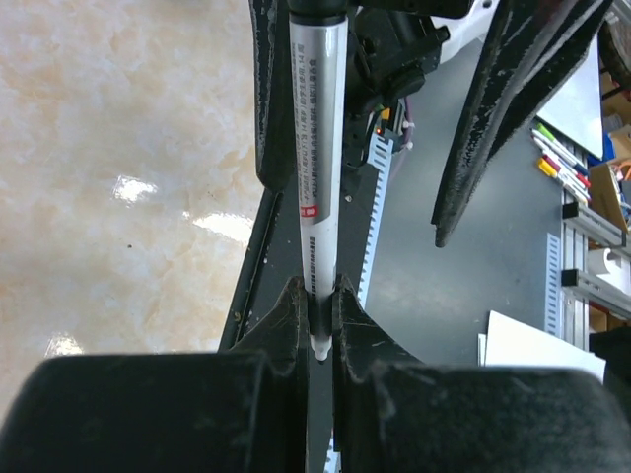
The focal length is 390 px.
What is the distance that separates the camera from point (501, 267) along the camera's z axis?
56.9 centimetres

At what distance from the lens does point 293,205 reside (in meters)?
0.41

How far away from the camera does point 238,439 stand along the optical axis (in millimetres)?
31

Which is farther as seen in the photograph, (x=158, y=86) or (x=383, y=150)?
(x=383, y=150)

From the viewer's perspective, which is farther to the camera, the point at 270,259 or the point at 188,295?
the point at 270,259

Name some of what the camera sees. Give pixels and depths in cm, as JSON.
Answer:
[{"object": "marker", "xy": [317, 128], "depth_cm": 8.2}]

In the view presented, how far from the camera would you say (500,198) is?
1.966ft

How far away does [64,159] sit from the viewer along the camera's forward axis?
31.5cm

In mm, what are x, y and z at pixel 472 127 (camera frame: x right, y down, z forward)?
(33, -24, 84)

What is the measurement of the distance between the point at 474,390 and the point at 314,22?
6.4cm

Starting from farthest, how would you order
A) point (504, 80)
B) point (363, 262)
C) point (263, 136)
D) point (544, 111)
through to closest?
point (544, 111), point (363, 262), point (263, 136), point (504, 80)

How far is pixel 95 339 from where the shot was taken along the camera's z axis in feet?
0.99

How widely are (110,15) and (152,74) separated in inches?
2.47

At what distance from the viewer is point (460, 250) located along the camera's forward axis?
53.1cm

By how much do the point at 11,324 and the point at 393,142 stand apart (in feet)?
1.44

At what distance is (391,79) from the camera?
36.5 cm

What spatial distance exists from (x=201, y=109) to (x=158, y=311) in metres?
0.20

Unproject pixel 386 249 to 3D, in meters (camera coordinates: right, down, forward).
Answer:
(0.080, 0.015, 0.466)
